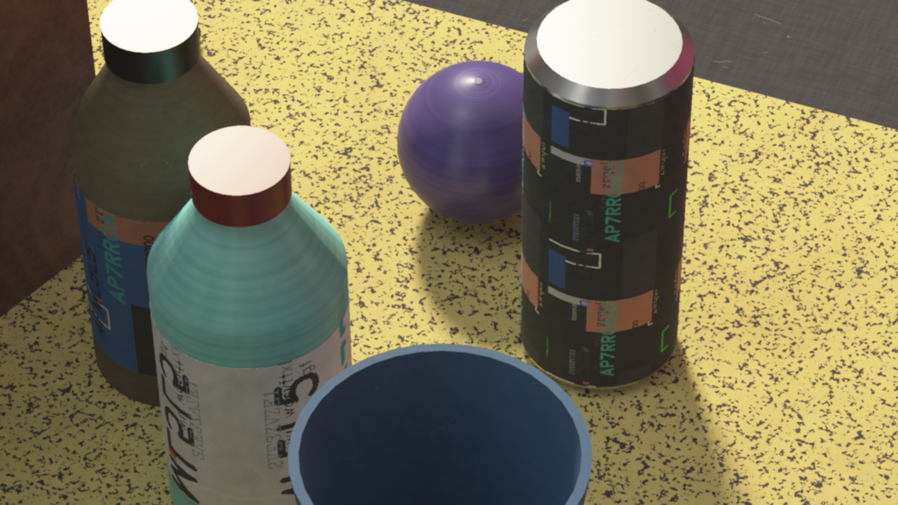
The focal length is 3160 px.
true distance the ball located at column 466, row 142 to the bottle located at column 243, row 320 (cm) = 16.2
the bottle located at column 243, row 320 z distance from camera (cm) = 93.7
camera-to-ball located at column 466, row 142 distance (cm) = 107.3
depth reading for the can located at column 604, row 189 (cm) = 98.6
the spot at pixel column 135, row 363 camera distance (cm) = 103.9
the spot at pixel column 793, row 452 depth (cm) = 103.5
farther from camera (the spot at pixel column 501, row 439 vs the spot at pixel column 752, row 233) = spot at pixel column 752, row 233
the spot at pixel column 501, row 439 distance from the can located at column 604, row 189 (cm) = 9.9
